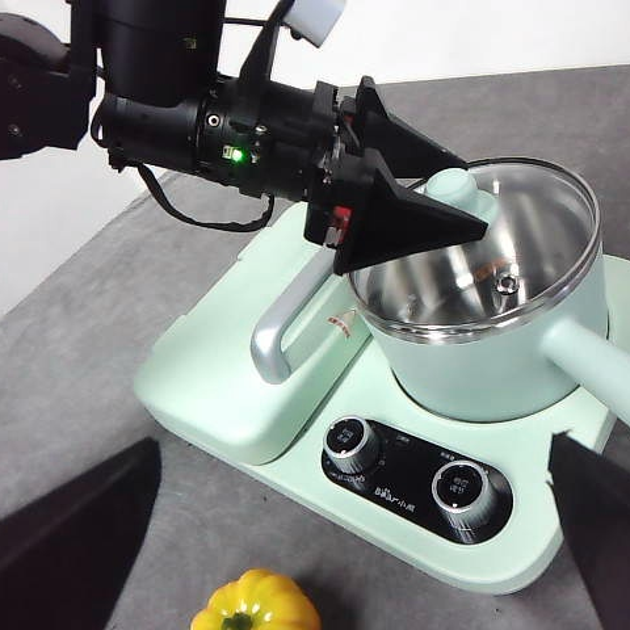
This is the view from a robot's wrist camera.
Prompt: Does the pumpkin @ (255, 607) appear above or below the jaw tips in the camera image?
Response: below

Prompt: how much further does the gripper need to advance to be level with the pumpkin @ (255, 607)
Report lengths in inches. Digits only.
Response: 6.4

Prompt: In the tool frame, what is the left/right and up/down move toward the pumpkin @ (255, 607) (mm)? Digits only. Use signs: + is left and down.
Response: (+59, +218)

